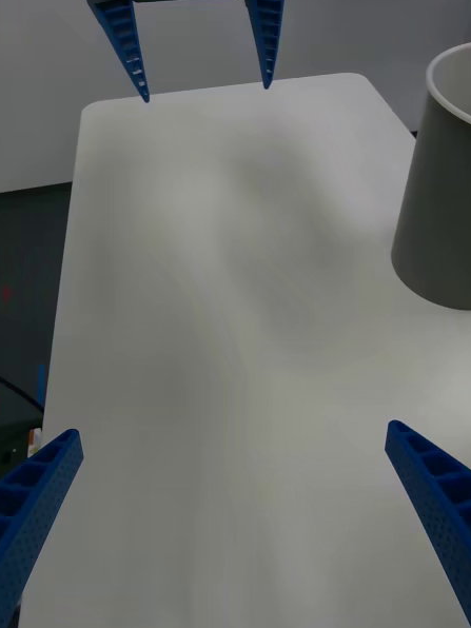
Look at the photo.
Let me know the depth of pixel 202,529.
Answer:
14.3 in
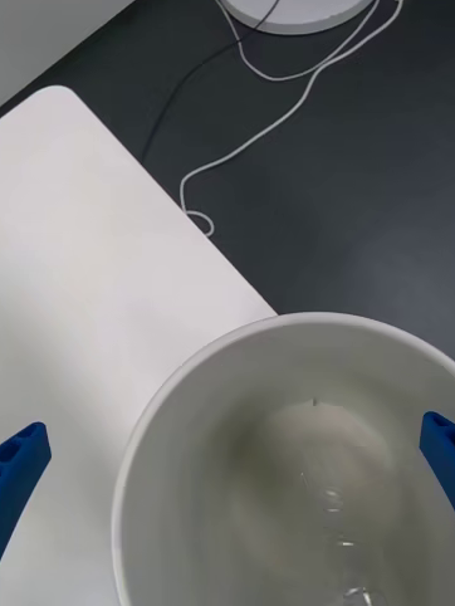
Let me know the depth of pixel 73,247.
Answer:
22.3 in
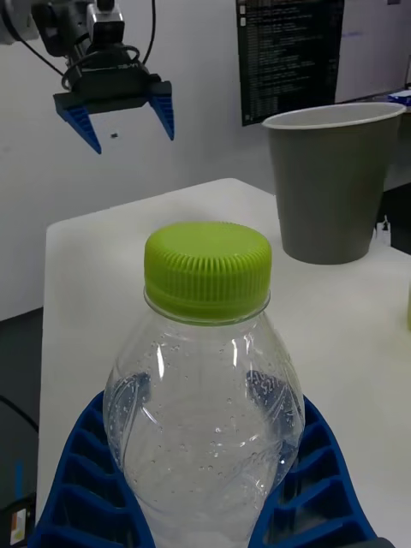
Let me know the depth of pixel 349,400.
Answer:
13.6 in
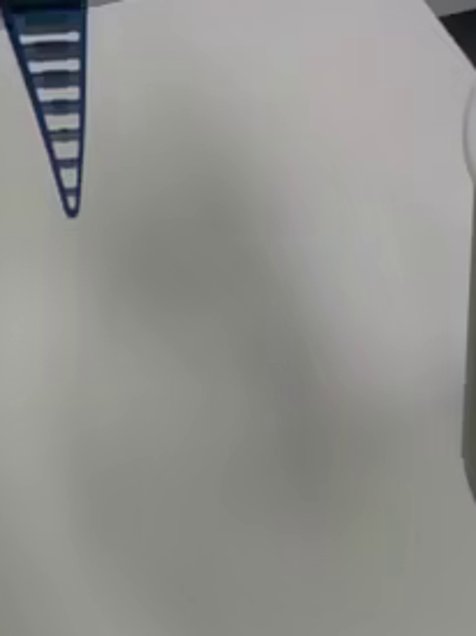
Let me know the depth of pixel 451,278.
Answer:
24.2 in
